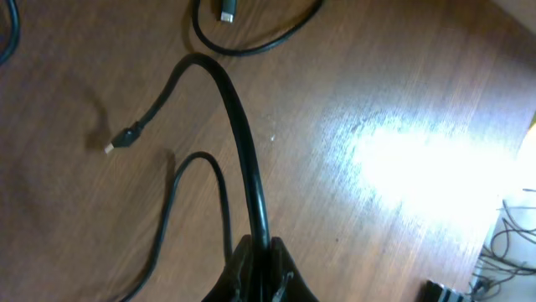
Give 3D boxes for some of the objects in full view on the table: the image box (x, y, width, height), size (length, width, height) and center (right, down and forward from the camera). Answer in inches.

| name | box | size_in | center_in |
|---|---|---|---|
| black plastic connector | [105, 122, 38, 32] | [1.6, 0.5, 0.8] | [-5.1, -0.4, 9.5] |

